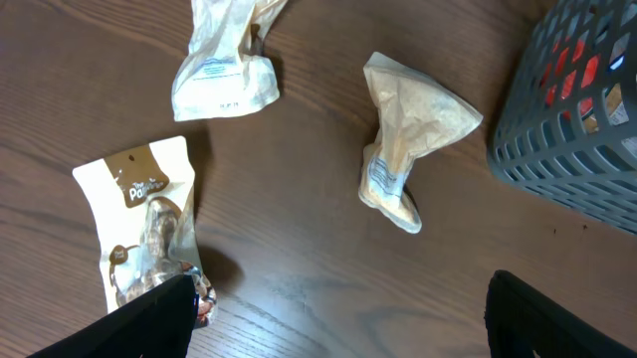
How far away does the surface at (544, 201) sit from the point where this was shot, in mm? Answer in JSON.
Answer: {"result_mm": 397}
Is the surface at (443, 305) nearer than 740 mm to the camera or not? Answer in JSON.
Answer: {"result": true}
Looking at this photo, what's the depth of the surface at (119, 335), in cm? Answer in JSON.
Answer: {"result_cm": 6}
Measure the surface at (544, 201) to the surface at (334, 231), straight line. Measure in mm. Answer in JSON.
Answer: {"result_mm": 263}
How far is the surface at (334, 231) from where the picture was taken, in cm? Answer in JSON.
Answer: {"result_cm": 39}
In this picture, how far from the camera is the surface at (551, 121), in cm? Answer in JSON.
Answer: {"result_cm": 26}
